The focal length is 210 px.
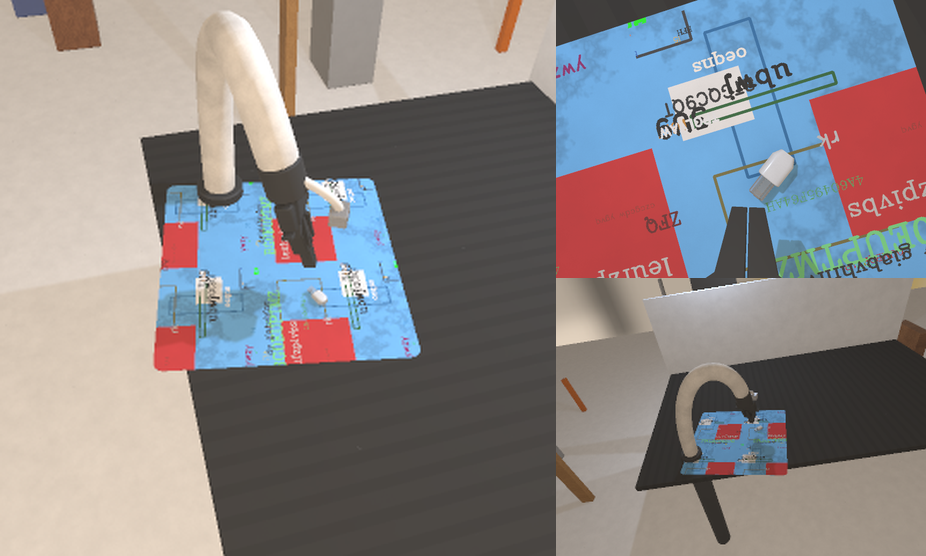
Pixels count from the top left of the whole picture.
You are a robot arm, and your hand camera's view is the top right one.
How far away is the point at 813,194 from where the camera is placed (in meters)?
0.158

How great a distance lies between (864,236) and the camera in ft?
0.510

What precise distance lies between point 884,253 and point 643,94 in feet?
0.720

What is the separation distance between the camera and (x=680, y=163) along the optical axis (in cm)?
16.3

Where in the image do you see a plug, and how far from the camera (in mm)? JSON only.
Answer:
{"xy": [772, 174], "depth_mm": 147}

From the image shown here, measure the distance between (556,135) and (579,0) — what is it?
0.112m

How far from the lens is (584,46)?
16.9cm

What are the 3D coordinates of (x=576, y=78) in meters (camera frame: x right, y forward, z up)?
(-0.133, 0.169, 0.049)

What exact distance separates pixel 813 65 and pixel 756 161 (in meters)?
0.086

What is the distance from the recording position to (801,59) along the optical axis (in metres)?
0.162

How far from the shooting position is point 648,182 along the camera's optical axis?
16.3cm

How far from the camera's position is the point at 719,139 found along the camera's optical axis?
0.533 feet

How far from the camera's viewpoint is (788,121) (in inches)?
6.32

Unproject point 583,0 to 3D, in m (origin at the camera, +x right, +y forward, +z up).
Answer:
(-0.129, 0.171, 0.113)

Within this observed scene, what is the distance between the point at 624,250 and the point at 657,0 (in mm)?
199
